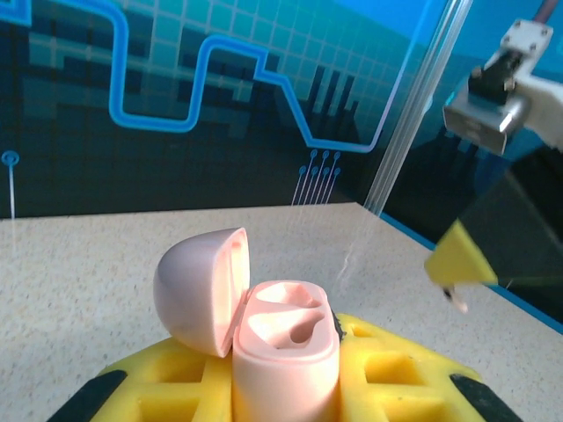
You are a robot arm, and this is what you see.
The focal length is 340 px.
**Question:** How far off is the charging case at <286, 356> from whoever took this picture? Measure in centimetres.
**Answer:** It's about 5.8cm away.

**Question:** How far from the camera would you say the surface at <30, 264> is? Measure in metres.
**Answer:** Approximately 0.394m.

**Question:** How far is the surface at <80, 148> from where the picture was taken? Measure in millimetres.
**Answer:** Somewhere near 473mm.

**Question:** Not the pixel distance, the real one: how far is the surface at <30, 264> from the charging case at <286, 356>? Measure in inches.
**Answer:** Straight line: 17.6in.

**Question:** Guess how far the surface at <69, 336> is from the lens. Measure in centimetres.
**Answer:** Depth: 32.4cm.

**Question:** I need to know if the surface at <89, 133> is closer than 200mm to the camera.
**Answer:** no

